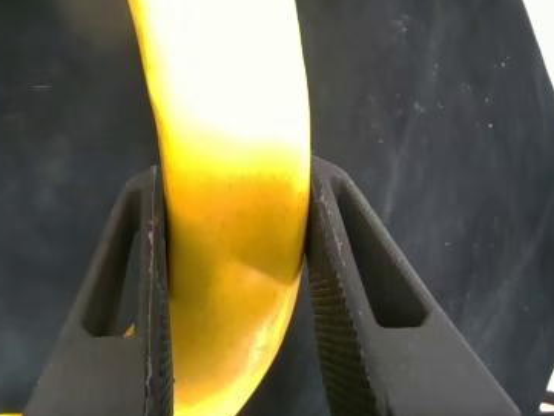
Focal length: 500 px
1. distance from camera to the spot at [237, 68]?
86 mm.
2. depth from camera for the spot at [192, 229]
98 mm.
3. Of the spot at [5, 36] and the spot at [149, 198], which lies nearer to the camera?
The spot at [149, 198].
4. Does the spot at [427, 42] appear deeper in the image than the spot at [148, 148]?
Yes.
5. Depth to the spot at [120, 399], please.
65 mm.
6. From the spot at [427, 42], how far is the spot at [192, 229]?
294 mm.
